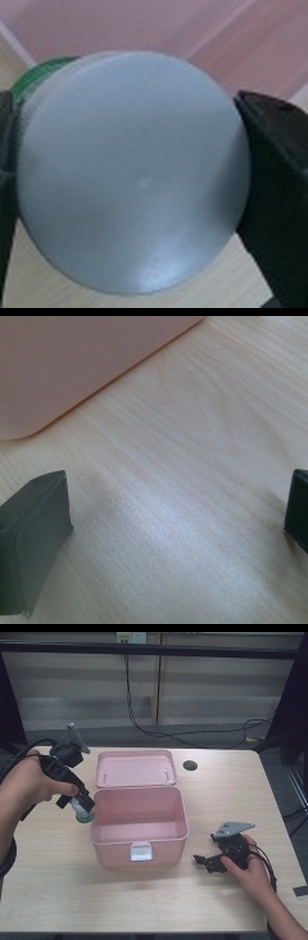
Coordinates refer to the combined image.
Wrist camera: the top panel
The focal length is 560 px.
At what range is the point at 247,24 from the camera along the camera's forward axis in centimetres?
32.6

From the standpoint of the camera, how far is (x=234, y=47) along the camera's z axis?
0.310m

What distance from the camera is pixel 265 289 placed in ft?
1.194

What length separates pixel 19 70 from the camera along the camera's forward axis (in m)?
0.291

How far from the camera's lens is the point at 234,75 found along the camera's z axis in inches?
10.55

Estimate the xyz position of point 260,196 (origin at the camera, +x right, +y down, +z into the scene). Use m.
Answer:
(0.016, 0.007, 0.093)

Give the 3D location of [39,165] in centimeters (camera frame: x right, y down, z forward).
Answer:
(-1.8, 0.2, 8.7)

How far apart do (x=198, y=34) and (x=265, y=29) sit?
0.042 metres

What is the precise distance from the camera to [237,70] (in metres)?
0.274

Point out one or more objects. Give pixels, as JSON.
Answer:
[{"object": "small jar", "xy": [126, 167]}]

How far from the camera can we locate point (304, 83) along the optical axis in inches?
8.18

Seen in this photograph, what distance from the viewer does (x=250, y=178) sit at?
0.317ft
